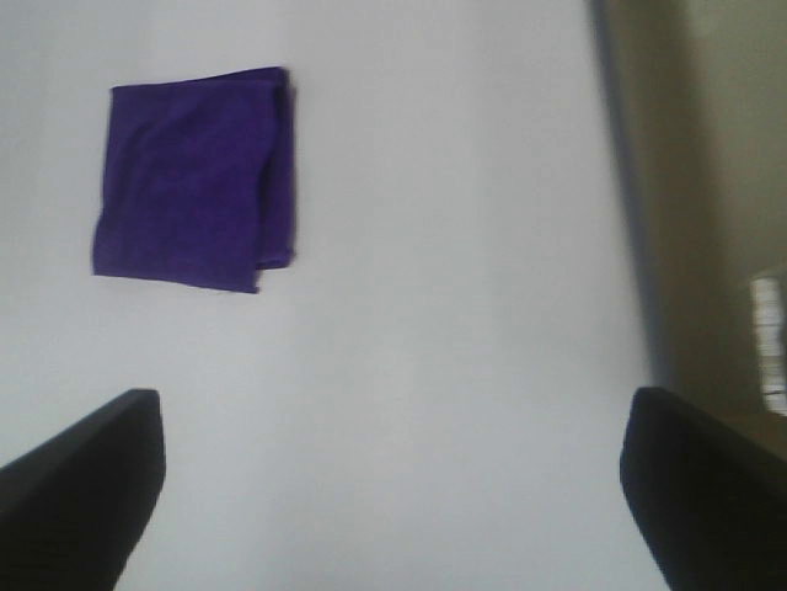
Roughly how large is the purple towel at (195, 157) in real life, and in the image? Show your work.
True span ≈ 16.5 cm
Edge pixels: (191, 285), (198, 81)
Apparent span = √((198 − 191)² + (285 − 81)²) = 204 px
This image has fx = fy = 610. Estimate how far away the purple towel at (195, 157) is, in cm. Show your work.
Depth = focal length × true span ÷ apparent span = 610 × 16.5 ÷ 204 = 49.3 cm
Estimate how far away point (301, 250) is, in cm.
47.0
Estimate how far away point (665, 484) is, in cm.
10.6
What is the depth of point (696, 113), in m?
0.41
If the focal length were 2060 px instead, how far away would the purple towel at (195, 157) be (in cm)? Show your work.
Depth = focal length × true span ÷ apparent span = 2060 × 16.5 ÷ 204 = 166.6 cm
